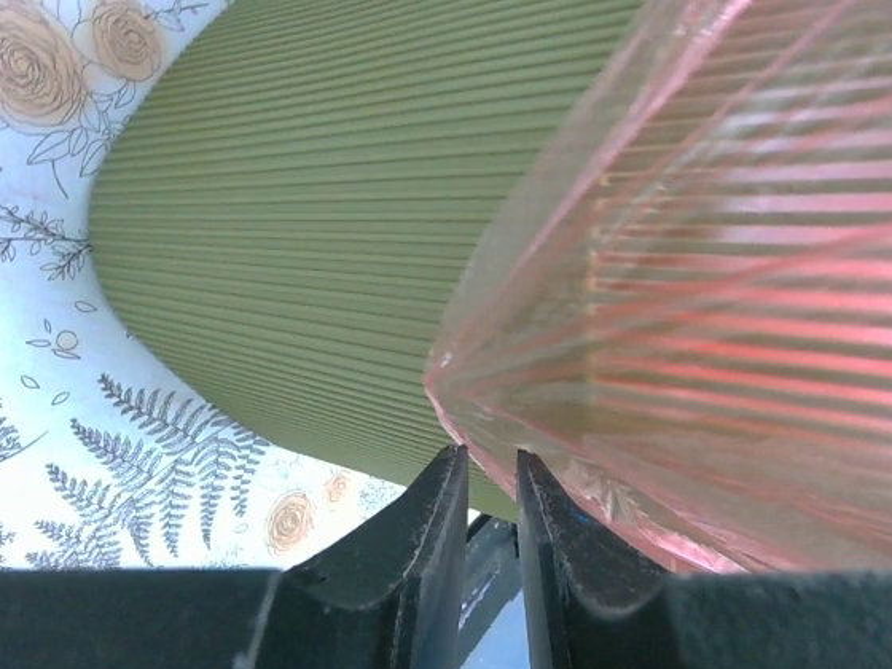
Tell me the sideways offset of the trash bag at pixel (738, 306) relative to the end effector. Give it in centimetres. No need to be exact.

5 centimetres to the right.

